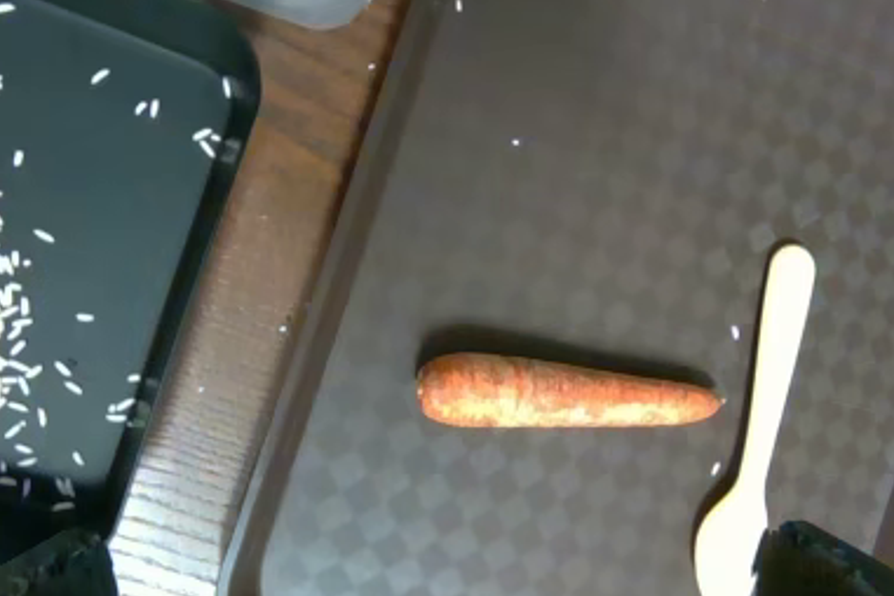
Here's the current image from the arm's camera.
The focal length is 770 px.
the carrot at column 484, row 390 left or right of hand: Right.
camera-to-carrot distance: 283 millimetres.
